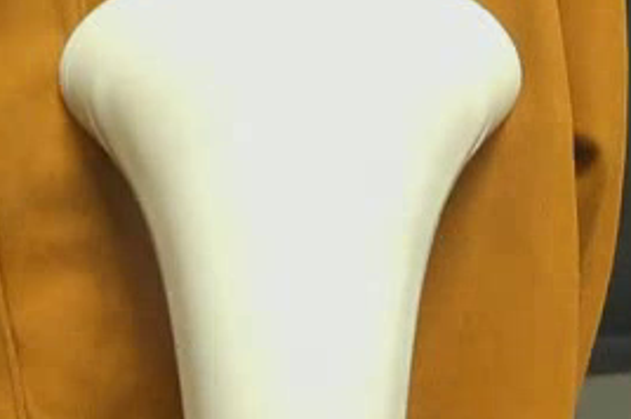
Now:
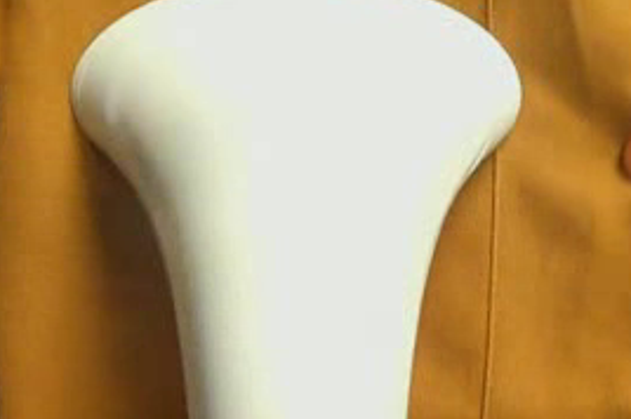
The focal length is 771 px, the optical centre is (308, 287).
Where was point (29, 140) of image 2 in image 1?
out of view
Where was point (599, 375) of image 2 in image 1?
out of view
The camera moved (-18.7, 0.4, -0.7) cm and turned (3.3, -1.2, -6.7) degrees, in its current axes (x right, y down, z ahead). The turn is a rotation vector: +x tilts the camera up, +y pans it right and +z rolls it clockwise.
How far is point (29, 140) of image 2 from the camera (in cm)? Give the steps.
Match in image 1: out of view, so can't triangulate
Estimated depth ≈ 18.1 cm
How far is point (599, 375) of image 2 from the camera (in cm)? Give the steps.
Match in image 1: out of view, so can't triangulate
Estimated depth ≈ 19.9 cm
